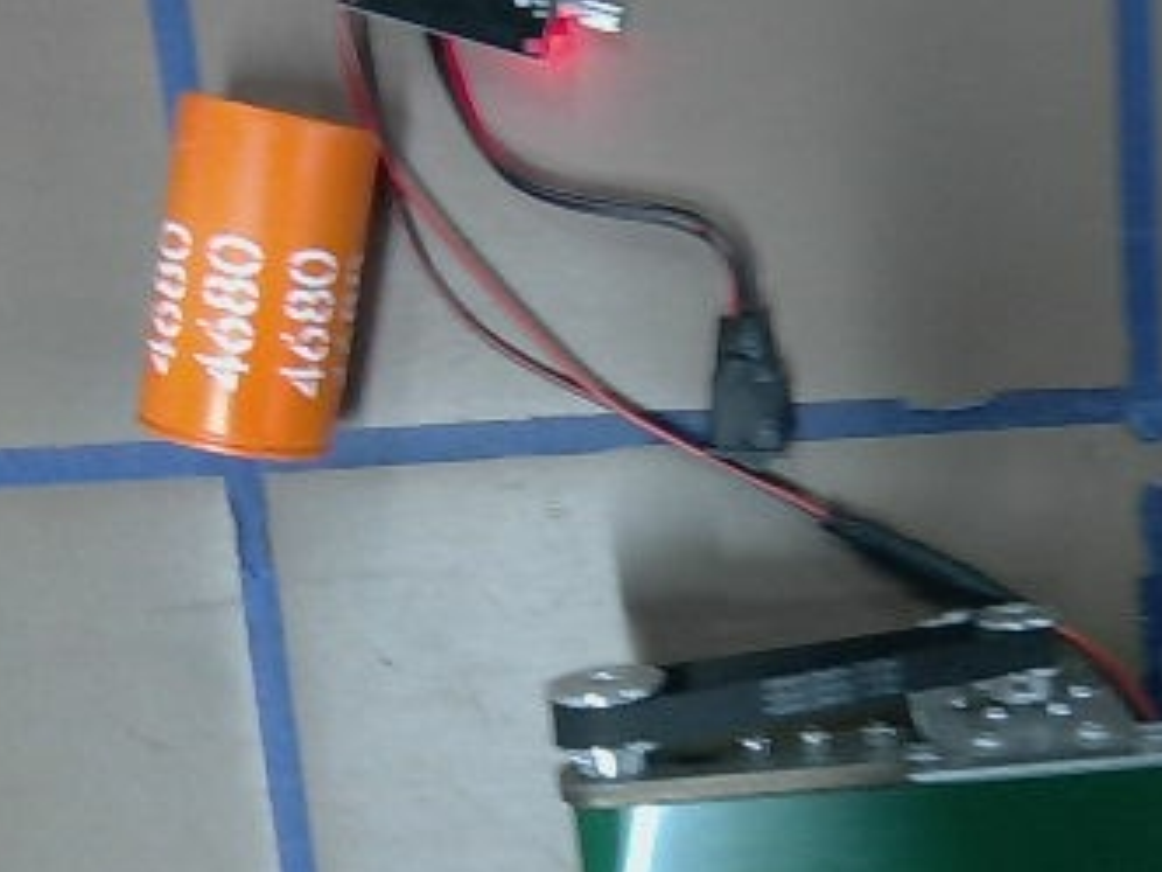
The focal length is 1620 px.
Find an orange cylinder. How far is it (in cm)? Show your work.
Location: (267, 211)
Opposite edges: (231, 454), (281, 114)
Size in the image = √((281 − 231)² + (454 − 114)²) = 344 px
Actual size ≈ 7.7 cm
Depth = focal length × actual size ÷ size in the image = 1620 × 7.7 ÷ 344 = 36.3 cm
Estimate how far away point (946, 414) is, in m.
0.405
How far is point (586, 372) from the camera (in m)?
0.399
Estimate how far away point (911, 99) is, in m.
0.388
